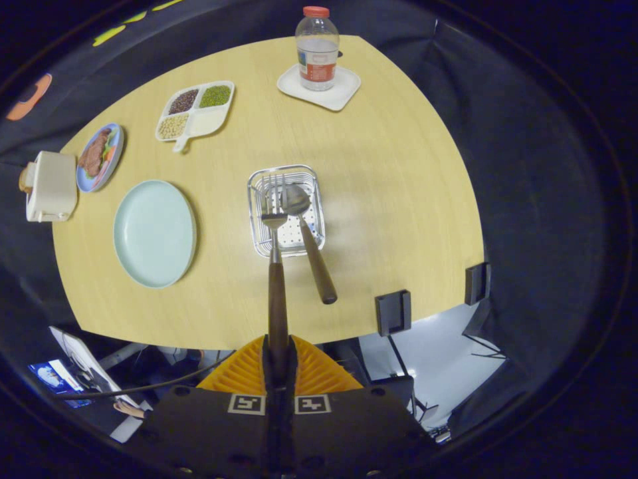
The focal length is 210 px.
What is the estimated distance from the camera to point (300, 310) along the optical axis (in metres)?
0.313

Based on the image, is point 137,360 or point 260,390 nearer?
point 260,390

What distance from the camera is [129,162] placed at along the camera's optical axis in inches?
11.55

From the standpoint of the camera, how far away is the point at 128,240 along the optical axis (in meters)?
0.289

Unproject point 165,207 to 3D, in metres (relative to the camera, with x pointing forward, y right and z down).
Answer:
(0.293, -0.259, -0.066)

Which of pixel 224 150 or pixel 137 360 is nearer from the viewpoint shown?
pixel 224 150

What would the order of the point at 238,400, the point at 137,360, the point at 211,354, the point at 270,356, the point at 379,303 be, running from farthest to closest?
the point at 211,354 > the point at 137,360 > the point at 379,303 > the point at 270,356 > the point at 238,400

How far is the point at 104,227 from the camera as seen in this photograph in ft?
0.965

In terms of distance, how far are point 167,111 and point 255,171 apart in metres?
0.278

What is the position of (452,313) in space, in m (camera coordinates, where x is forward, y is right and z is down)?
(1.163, 0.939, 0.552)

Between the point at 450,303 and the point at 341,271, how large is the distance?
225 mm

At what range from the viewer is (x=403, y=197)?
0.310 m

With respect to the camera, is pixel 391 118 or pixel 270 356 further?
pixel 391 118

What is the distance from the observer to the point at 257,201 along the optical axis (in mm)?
303

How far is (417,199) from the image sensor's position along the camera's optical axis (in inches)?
12.25

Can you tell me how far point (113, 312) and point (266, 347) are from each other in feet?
1.674

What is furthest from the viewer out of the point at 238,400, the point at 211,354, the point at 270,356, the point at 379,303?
the point at 211,354

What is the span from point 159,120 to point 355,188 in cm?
44.7

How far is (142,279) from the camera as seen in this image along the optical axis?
0.284m

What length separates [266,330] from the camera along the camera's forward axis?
314 millimetres

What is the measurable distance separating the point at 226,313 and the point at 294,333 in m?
0.120

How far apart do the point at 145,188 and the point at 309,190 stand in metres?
0.294

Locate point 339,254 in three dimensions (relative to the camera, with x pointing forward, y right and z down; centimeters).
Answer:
(31.0, 3.0, 2.5)
